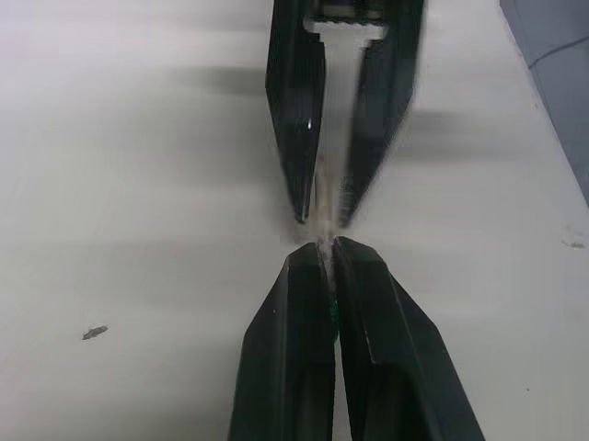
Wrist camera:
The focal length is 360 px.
Of the spot at (380,93) and the spot at (515,65), the one sitting further away is the spot at (515,65).
In this photo, of the spot at (364,415) and the spot at (408,103), the one closer to the camera is the spot at (364,415).
The spot at (299,127) is at a depth of 10.8 centimetres.
Comparing the spot at (332,387) with the spot at (284,148), the object at greater depth is the spot at (284,148).
